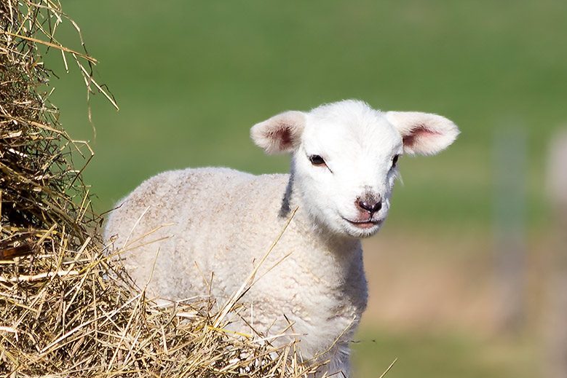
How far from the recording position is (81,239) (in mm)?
7541

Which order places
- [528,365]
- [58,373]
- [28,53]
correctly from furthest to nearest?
[528,365] → [28,53] → [58,373]

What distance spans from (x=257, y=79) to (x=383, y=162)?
172 feet

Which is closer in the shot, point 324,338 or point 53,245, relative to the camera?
point 53,245

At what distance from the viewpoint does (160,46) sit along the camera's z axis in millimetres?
66181

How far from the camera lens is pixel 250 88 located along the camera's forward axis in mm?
60236

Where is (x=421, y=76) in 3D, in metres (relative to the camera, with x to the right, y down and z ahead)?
(4.21, -3.45, 61.81)

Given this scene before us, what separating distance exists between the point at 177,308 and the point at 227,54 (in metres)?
58.7

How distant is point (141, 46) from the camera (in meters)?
65.9

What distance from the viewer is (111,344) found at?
6729mm

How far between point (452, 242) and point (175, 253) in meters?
24.3

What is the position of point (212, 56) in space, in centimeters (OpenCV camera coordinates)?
(-233, -432, 6586)

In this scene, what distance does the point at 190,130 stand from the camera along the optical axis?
53641 millimetres

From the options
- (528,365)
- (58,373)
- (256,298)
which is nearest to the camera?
(58,373)

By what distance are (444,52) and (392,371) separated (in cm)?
3918

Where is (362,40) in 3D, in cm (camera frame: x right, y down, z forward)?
(263, -496, 6750)

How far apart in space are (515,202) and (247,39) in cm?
3629

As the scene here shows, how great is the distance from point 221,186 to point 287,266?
1.31 meters

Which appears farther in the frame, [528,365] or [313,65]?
[313,65]

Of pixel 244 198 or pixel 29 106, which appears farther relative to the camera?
pixel 244 198

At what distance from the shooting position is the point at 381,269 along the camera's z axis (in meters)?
30.4

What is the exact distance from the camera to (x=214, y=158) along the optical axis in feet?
142

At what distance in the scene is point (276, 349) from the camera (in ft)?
23.9
